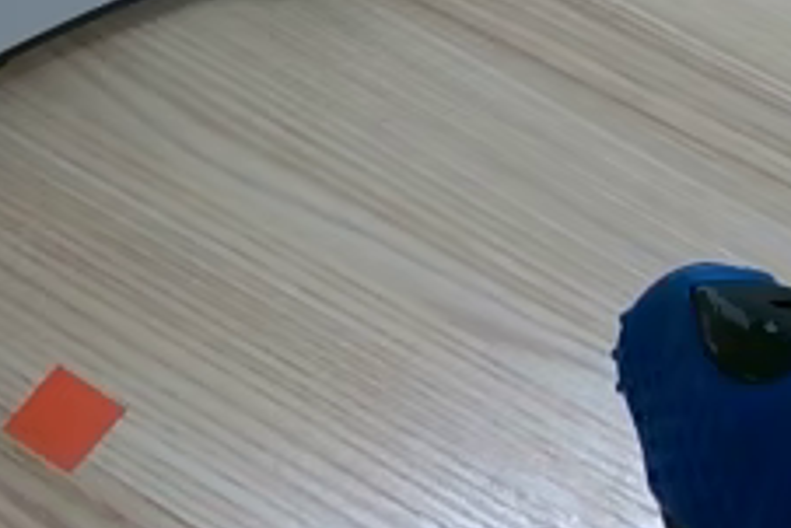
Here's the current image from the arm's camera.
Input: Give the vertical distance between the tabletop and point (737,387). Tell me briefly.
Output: Relative to the tabletop, the height of point (737,387) is 18.9 cm.
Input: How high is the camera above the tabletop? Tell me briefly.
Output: The lens's height over the tabletop is 28.0 cm.
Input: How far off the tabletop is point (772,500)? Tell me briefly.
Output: Relative to the tabletop, the height of point (772,500) is 18.8 cm.
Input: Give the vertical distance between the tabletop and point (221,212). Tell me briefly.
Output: Point (221,212) is 0.0 cm above the tabletop.
